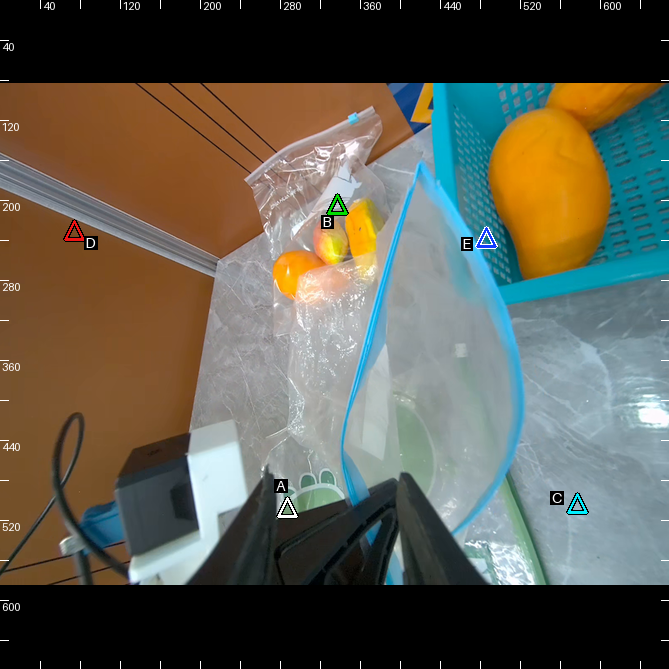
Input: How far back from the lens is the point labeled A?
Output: ~16.4 inches.
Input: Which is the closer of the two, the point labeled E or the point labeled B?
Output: The point labeled E.
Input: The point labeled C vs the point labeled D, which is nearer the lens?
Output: The point labeled C.
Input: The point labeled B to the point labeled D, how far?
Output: ~22.9 inches.
